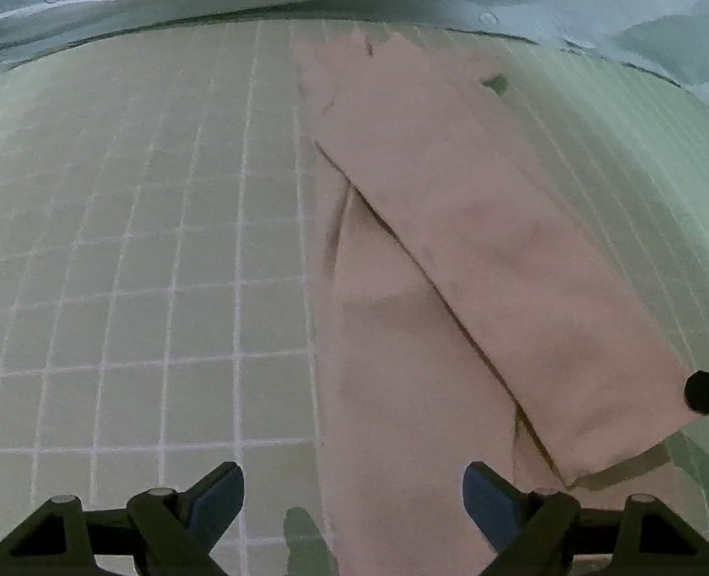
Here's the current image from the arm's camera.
Between the spot at (x=349, y=379) and the spot at (x=654, y=79), the one more in the foreground is the spot at (x=349, y=379).
Between the spot at (x=293, y=249) and the spot at (x=280, y=484), the one more in the foreground is the spot at (x=280, y=484).
Between the spot at (x=449, y=392) and the spot at (x=411, y=220), the one more in the foreground is the spot at (x=449, y=392).
The straight-line distance between the spot at (x=654, y=79) and the spot at (x=449, y=392) is 0.693 meters.
The camera is separated from the spot at (x=183, y=216) by 0.268 meters.
The actual distance between the spot at (x=280, y=484) and the spot at (x=411, y=220) is close to 0.164 meters.
